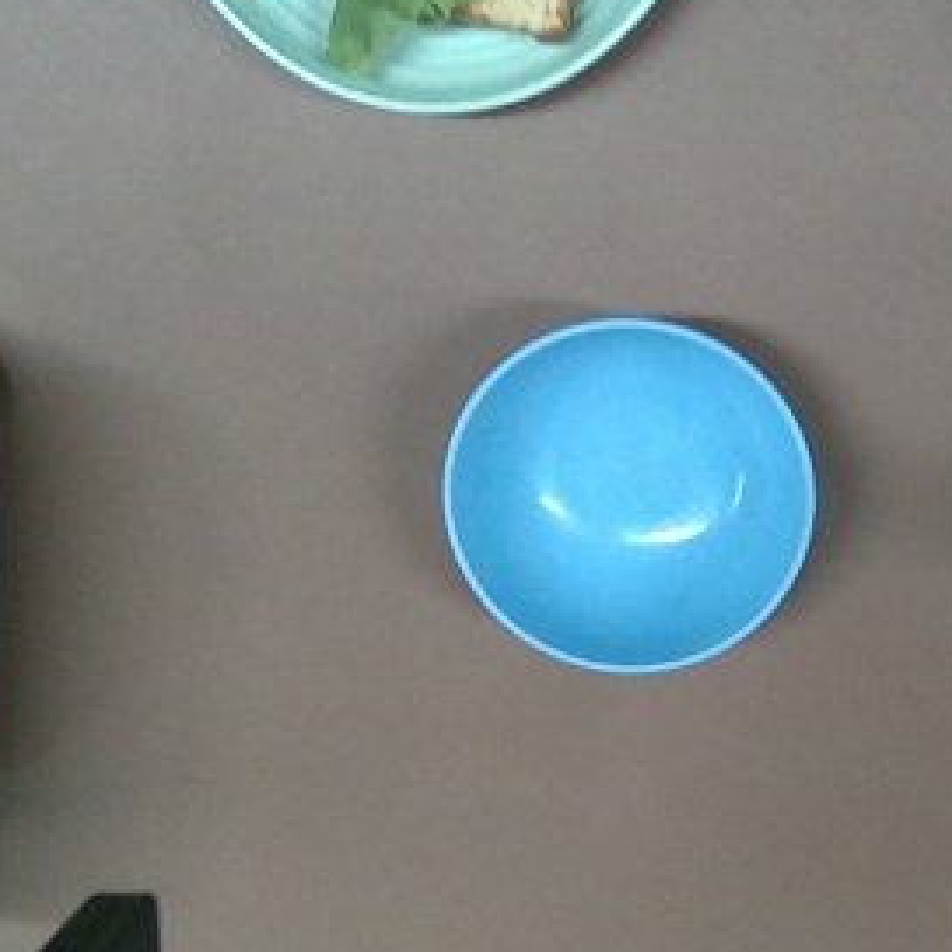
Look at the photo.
The true width of the blue bowl located at <624, 470> is 5 in.
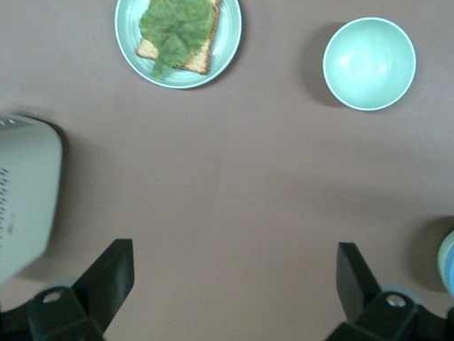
The true width of the look-alike green bowl located at <368, 63> is 5 in.
